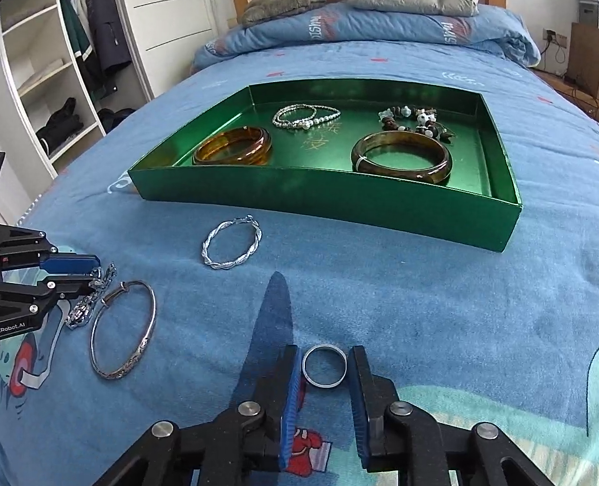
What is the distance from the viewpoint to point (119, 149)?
1.441 ft

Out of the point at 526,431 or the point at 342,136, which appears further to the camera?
the point at 342,136

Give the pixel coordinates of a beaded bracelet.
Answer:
[415, 118]

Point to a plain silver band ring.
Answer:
(324, 365)

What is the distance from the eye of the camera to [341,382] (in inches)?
4.17

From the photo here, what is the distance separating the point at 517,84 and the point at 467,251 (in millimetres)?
627

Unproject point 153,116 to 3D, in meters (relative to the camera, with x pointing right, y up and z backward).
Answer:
(-0.346, 0.307, -0.565)

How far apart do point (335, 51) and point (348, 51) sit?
39 mm

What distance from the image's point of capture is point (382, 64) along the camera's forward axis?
1.692 ft

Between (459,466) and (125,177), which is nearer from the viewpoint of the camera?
(459,466)

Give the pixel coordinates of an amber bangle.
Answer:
[233, 147]

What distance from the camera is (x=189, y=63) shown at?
4.663 ft

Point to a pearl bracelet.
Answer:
[306,116]

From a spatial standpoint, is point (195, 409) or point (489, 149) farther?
point (489, 149)

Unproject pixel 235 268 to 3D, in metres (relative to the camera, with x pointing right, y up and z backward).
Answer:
(-0.036, -0.014, -0.159)

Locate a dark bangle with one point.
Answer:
[402, 155]

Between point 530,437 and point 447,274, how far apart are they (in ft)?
0.297

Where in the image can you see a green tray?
(318,191)

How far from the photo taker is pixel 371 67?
0.495 meters

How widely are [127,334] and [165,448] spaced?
119mm

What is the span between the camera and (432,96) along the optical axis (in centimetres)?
26.7

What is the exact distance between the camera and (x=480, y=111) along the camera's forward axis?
9.12 inches

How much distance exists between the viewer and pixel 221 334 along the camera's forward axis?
0.433ft
